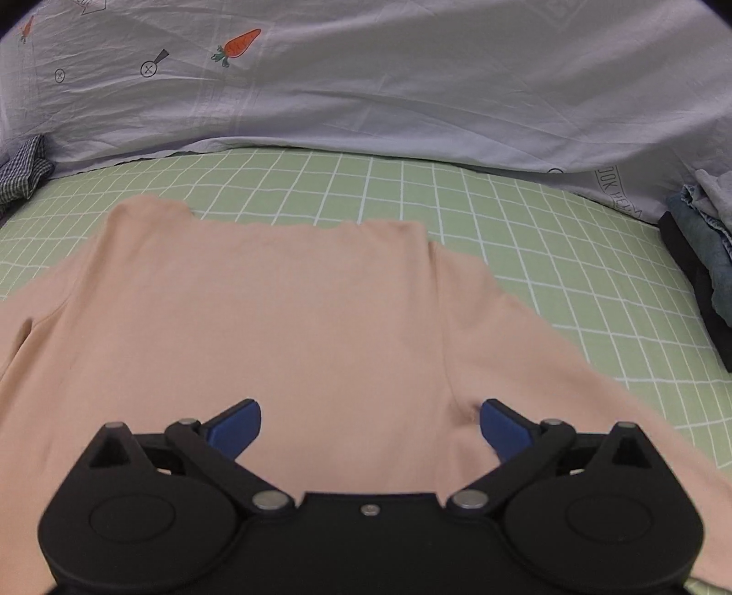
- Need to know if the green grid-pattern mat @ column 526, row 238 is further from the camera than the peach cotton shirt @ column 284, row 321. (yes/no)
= Yes.
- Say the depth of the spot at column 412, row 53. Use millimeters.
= 316
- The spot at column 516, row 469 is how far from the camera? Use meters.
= 0.06
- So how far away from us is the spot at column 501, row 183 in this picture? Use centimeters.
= 39
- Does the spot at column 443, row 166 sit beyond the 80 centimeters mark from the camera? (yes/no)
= No.
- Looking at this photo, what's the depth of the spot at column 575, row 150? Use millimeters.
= 365
